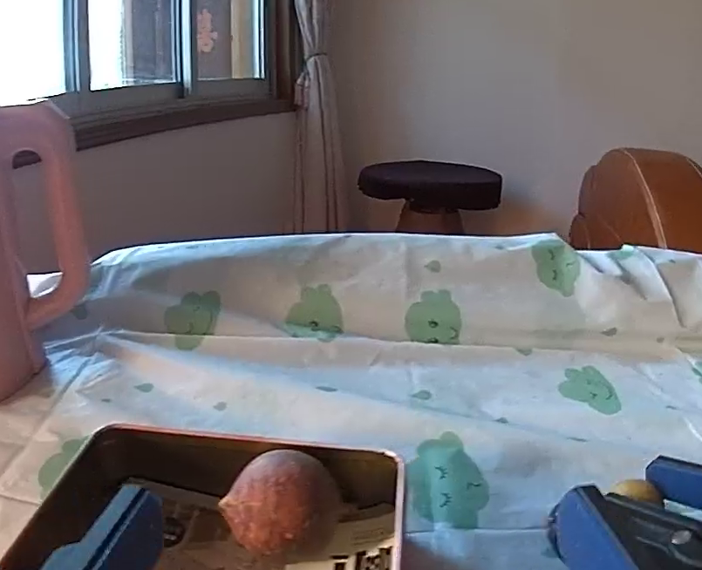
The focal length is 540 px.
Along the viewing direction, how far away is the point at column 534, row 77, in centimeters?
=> It's 224.0 cm away.
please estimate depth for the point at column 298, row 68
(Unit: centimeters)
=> It's 227.2 cm away.
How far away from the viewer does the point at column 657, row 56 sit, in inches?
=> Maybe 78.5 in.
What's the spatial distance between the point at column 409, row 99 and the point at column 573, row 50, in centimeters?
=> approx 82.2 cm
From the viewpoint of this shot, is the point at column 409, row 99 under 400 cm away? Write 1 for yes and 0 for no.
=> 1
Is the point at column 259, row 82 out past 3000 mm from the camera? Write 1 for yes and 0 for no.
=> 0
